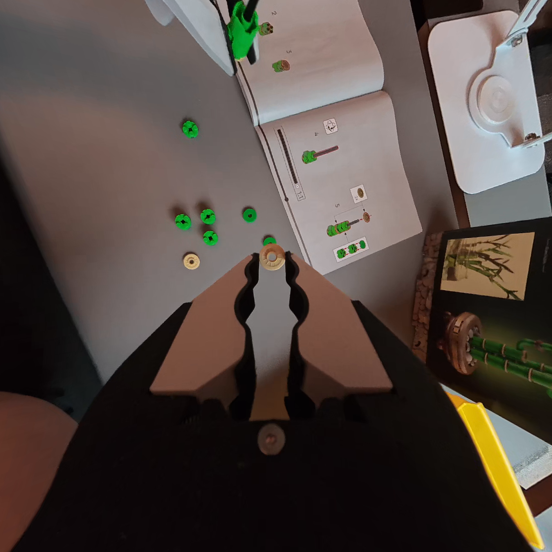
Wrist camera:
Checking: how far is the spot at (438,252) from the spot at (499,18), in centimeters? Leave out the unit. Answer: 33.9
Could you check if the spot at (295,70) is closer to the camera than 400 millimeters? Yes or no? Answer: yes
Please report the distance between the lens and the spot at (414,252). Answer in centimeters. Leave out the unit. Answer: 32.8
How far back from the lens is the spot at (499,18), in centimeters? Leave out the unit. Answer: 32.4
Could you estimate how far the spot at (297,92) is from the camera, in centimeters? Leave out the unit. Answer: 27.1
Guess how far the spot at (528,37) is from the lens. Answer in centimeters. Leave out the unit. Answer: 117.9
